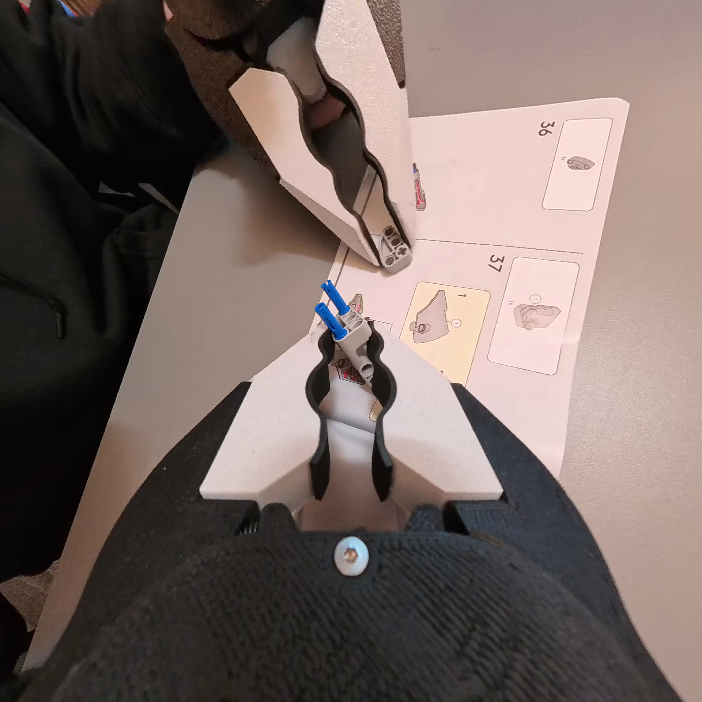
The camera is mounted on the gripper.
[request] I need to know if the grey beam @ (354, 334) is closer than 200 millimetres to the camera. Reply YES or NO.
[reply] YES
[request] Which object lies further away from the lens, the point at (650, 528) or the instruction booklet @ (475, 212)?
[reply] instruction booklet @ (475, 212)
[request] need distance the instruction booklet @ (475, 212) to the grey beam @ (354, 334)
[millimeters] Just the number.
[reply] 100
